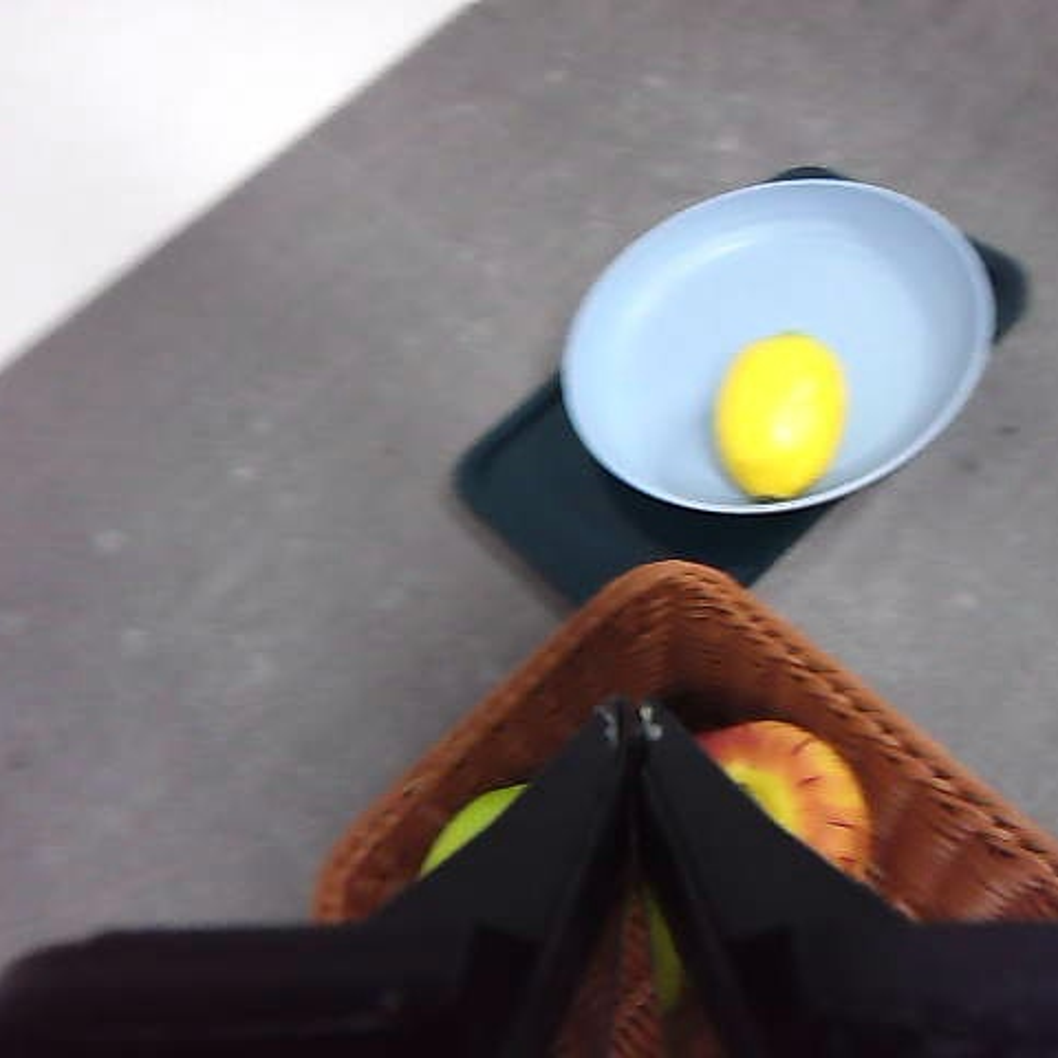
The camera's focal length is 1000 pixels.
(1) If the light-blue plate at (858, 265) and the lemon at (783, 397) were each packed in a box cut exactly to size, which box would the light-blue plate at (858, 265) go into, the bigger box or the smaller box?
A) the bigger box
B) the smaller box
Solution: A
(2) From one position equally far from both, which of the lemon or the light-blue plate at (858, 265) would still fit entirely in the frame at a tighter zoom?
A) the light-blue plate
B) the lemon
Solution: B
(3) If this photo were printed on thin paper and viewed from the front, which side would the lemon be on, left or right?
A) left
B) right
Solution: B
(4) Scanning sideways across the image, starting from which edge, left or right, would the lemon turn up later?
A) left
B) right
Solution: A
